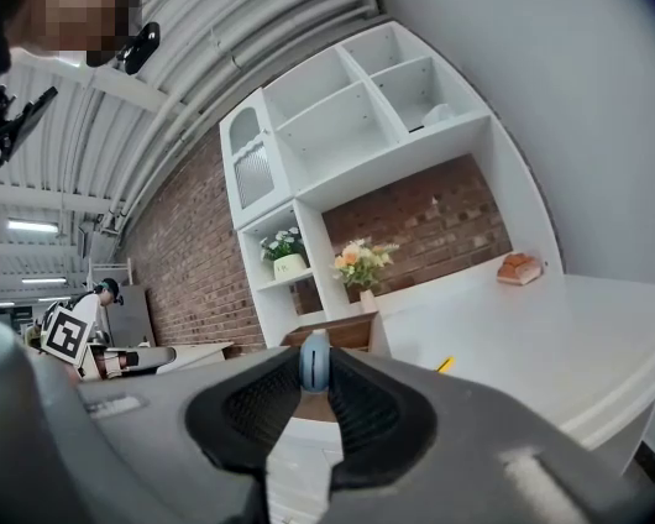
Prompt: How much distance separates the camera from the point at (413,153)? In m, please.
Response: 0.530

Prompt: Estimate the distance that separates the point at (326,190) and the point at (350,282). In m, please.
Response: 0.327

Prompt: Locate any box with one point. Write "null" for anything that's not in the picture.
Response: (340,334)

